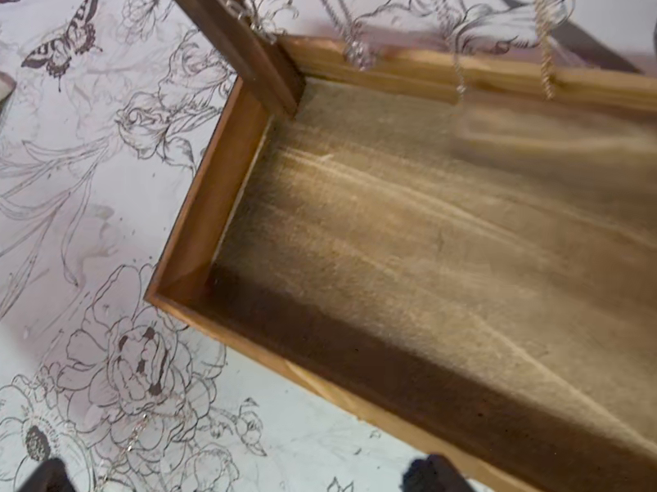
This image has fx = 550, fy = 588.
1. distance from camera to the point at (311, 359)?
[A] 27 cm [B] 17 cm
[A] 27 cm
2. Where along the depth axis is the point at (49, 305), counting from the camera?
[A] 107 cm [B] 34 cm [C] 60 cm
[B] 34 cm
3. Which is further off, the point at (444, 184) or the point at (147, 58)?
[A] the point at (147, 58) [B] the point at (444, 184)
[A] the point at (147, 58)
